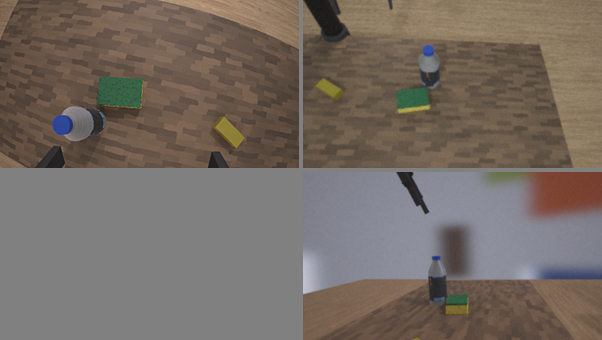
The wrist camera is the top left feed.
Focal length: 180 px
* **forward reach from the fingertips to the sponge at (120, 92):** 26.9 cm
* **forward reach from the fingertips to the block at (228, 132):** 24.2 cm
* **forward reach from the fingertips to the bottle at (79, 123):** 15.2 cm
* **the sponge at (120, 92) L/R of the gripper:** left
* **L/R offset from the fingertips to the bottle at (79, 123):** left: 10.3 cm
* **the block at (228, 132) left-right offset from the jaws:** right: 18.6 cm
